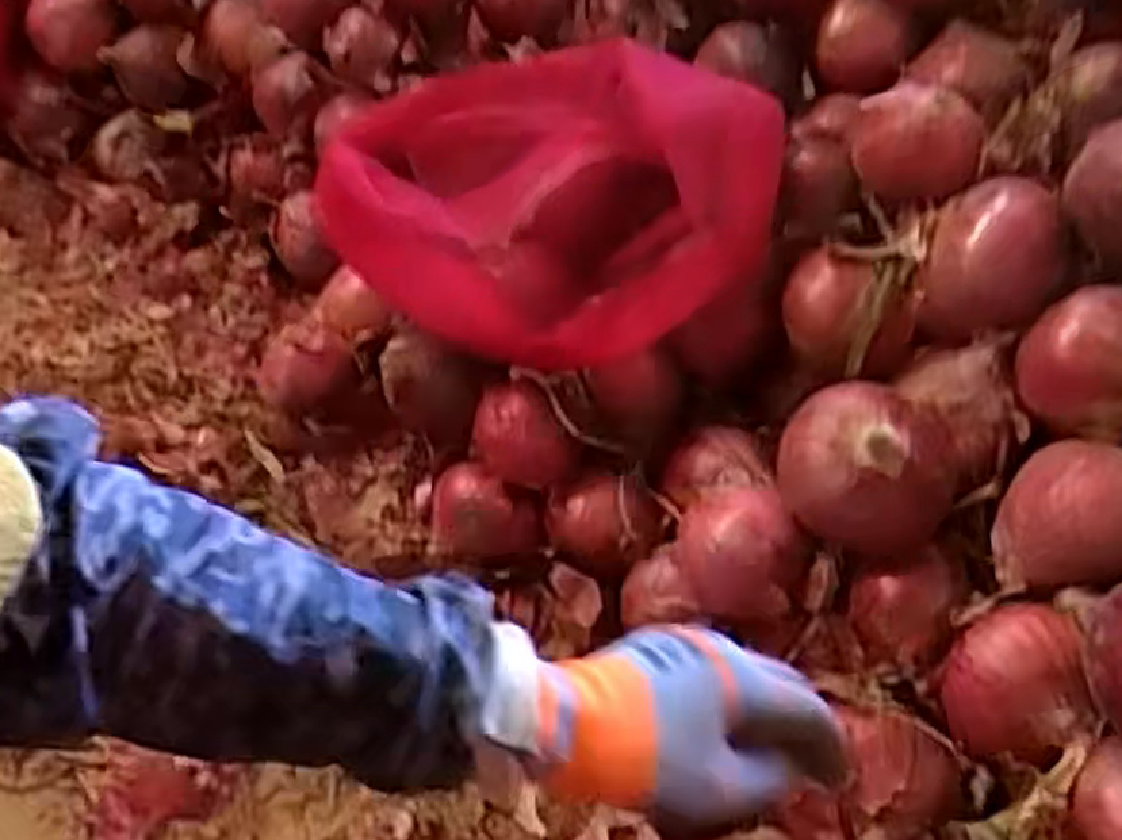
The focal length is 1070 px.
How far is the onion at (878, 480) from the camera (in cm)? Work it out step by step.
Opposite edges: (775, 468), (958, 468)
Real span ≈ 10.0 cm
Span in pixels = 958 − 775 = 183 px
Depth = focal length × real span / span in pixels = 1070 × 10.0 / 183 = 58.5 cm
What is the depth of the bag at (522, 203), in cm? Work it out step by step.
Opposite edges: (313, 183), (781, 183)
Real span ≈ 30.7 cm
Span in pixels = 781 − 313 = 468 px
Depth = focal length × real span / span in pixels = 1070 × 30.7 / 468 = 70.2 cm
